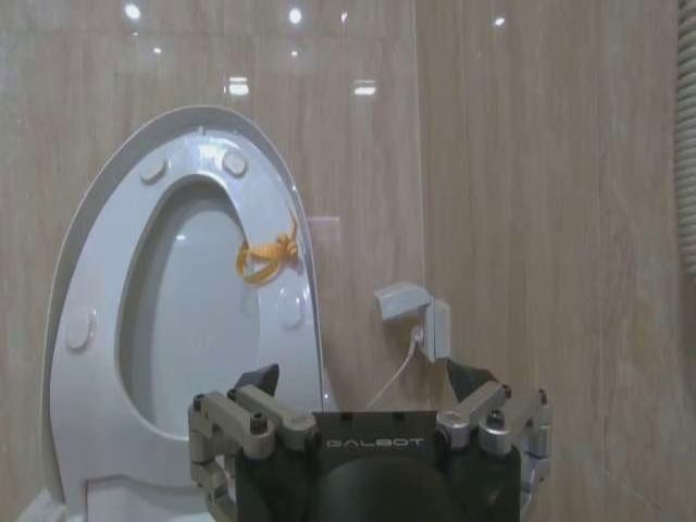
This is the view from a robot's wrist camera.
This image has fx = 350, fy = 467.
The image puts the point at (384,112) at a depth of 89.7 centimeters.
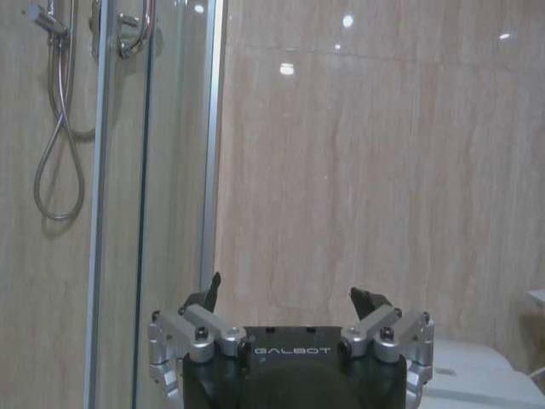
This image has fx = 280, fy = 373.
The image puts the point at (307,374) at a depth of 11.1 centimeters.
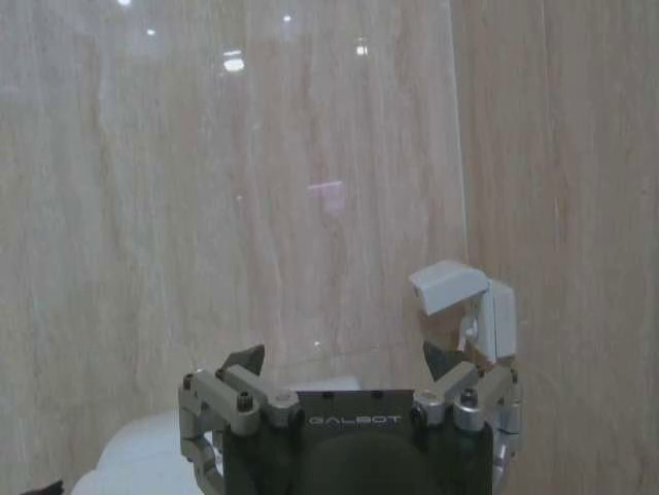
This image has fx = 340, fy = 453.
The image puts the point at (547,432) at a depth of 50.6 centimeters.
